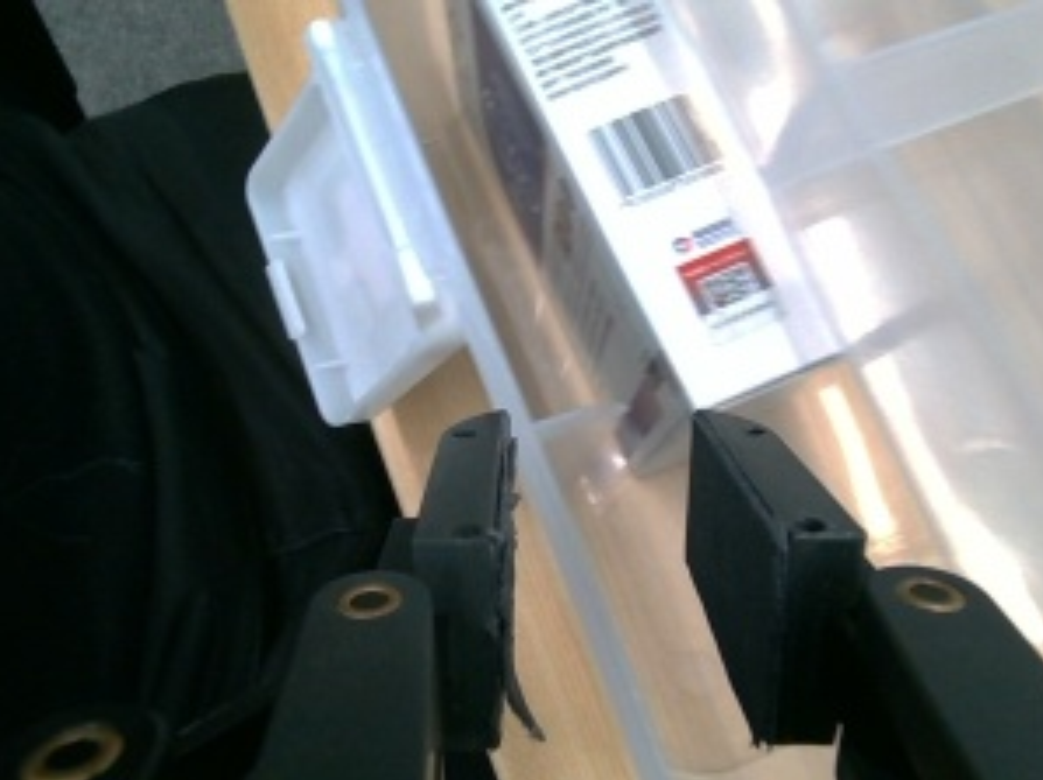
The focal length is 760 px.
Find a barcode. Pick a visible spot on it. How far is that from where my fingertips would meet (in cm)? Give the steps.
Where the fingertips would meet: pixel (597, 477), depth ~ 11.2 cm
Barcode: pixel (656, 148), depth ~ 15.1 cm
Forward = object depth - fingertip depth = 15.1 - 11.2 = 3.9 cm
Right of the fingertips ~ 1.5 cm
Down from the fingertips ~ -6.3 cm
Distance = sqrt(forward**2 + right**2 + down**2) = sqrt(3.9**2 + 1.5**2 + (-6.3)**2) = 7.6 cm
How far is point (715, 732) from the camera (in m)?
0.21
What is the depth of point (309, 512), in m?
0.27
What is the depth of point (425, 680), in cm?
6.0
